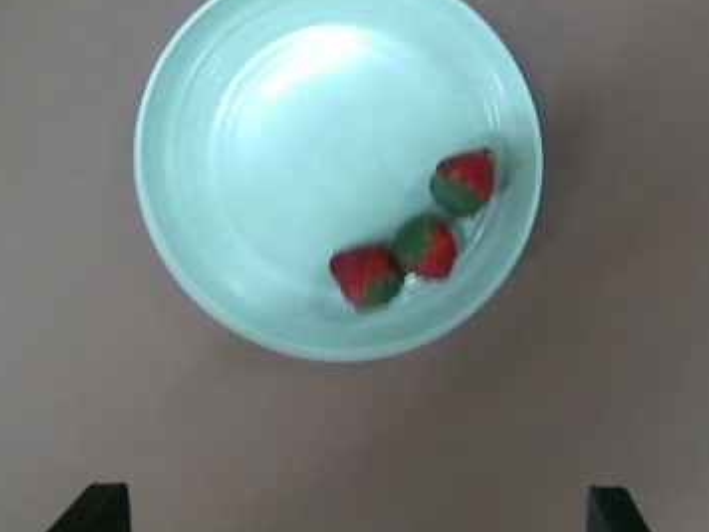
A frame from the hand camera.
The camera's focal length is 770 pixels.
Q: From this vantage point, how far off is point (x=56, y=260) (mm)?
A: 421 mm
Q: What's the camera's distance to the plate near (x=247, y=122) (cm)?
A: 39.0 cm
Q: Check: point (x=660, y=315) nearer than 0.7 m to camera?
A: yes
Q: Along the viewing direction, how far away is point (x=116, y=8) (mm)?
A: 381 mm
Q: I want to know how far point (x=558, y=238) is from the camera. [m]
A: 0.404 m
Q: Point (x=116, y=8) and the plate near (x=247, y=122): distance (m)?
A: 0.085 m
